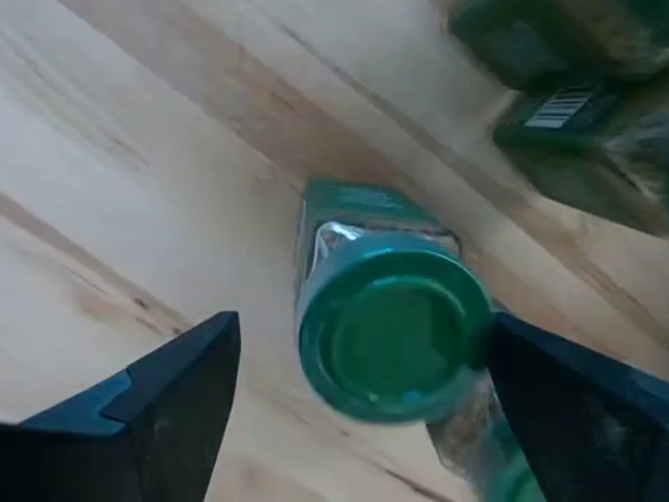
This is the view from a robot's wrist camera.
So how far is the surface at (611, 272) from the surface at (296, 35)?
It comes to 183 millimetres.
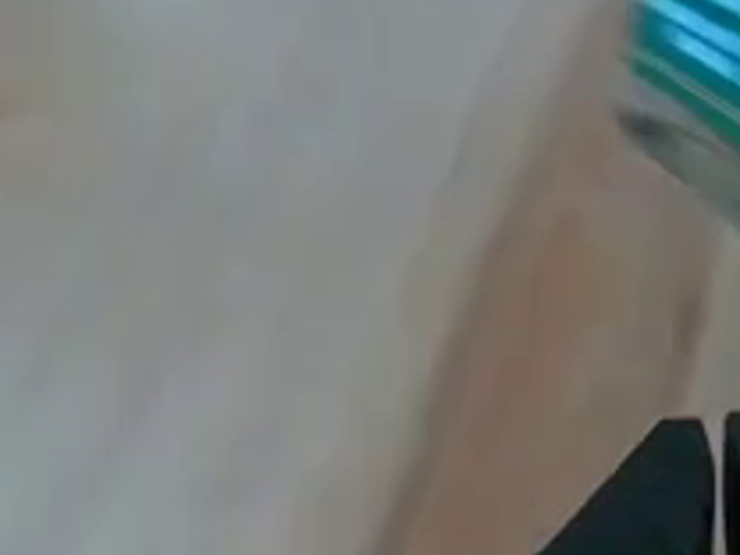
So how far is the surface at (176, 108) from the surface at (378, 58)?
It comes to 32 millimetres.
